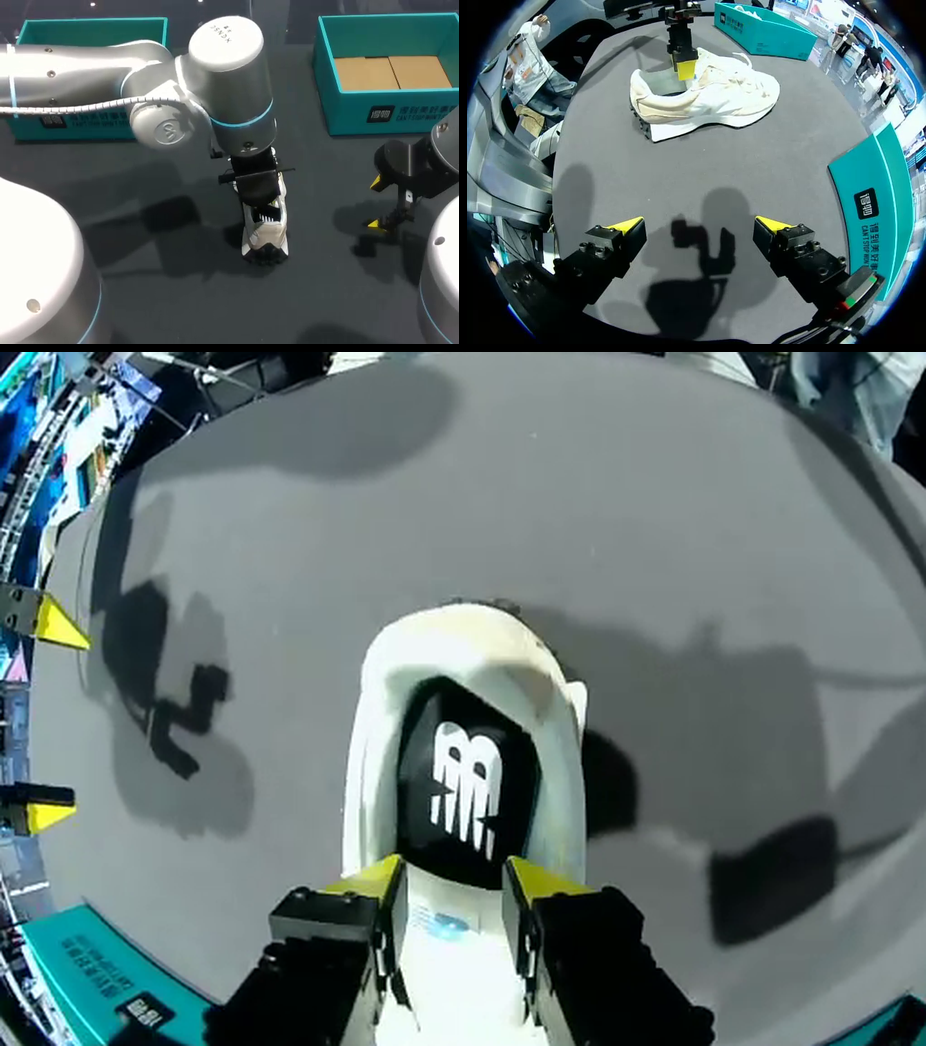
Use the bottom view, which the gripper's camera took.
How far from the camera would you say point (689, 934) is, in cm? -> Maybe 17.0 cm.
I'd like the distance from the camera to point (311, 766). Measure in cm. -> I'd estimate 21.9 cm.
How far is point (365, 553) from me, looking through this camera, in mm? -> I'd say 220 mm.
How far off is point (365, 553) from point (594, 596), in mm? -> Looks like 138 mm.
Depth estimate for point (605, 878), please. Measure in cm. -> Depth: 18.4 cm.
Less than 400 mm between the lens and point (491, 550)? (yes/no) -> Yes.
